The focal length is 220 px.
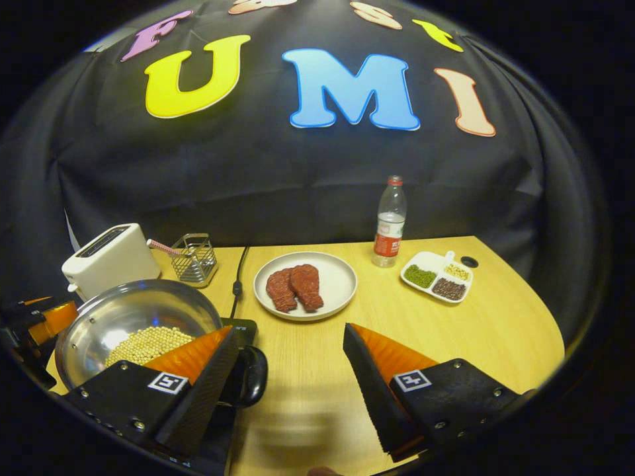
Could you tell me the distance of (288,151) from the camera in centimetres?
48.2

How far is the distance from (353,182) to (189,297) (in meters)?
0.469

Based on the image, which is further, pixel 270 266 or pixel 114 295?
pixel 270 266

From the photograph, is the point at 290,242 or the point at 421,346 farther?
the point at 290,242

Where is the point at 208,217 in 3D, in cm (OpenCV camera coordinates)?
(-30.7, -6.9, 54.2)

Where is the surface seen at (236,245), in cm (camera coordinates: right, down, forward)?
(-23.7, 2.5, 59.2)

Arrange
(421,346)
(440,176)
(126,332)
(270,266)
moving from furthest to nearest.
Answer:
1. (440,176)
2. (270,266)
3. (421,346)
4. (126,332)

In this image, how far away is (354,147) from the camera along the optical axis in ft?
1.600

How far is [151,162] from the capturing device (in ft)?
1.434

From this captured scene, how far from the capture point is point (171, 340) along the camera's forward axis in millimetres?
198

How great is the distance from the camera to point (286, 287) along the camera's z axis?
1.293 feet

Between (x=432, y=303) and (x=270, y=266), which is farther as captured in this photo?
(x=270, y=266)

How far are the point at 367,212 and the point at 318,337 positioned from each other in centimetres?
39.0

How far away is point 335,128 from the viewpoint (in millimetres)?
462

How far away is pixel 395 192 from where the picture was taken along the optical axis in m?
0.416

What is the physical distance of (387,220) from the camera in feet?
1.422

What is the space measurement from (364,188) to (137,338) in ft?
1.966

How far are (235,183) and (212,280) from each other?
28.4 cm

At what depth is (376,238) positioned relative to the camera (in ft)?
1.558

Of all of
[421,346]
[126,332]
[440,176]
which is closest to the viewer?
[126,332]

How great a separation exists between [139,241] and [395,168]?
65.4 centimetres

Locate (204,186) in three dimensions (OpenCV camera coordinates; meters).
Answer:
(-0.299, -0.160, 0.499)

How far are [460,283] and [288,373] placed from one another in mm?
395
